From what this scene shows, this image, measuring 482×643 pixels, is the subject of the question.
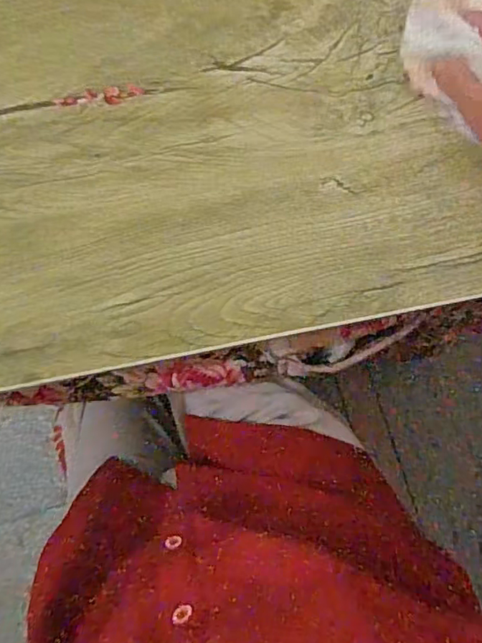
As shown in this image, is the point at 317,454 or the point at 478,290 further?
the point at 317,454

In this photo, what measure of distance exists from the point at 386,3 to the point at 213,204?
0.241 meters

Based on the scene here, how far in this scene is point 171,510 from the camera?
48.3 cm

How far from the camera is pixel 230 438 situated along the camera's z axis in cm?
49.2

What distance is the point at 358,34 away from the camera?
0.429 m

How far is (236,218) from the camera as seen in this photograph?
0.399 m

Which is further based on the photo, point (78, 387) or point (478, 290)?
point (78, 387)

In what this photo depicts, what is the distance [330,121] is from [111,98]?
0.179m

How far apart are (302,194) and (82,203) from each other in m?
0.171

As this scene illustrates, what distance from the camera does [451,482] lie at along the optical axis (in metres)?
0.436

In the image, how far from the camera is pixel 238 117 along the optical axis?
41.1 cm

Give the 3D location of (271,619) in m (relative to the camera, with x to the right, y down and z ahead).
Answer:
(0.026, 0.245, 0.449)

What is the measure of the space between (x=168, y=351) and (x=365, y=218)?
0.600ft

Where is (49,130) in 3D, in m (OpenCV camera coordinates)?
(-0.154, -0.154, 0.412)

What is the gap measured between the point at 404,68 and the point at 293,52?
3.70 inches

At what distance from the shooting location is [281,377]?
0.480 meters

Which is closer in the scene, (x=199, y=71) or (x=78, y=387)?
(x=199, y=71)

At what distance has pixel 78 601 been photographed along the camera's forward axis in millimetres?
455

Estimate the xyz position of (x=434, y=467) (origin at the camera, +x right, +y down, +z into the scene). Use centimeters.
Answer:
(16.2, 12.1, 44.4)

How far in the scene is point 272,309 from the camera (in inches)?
15.32

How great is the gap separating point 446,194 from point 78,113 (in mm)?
303
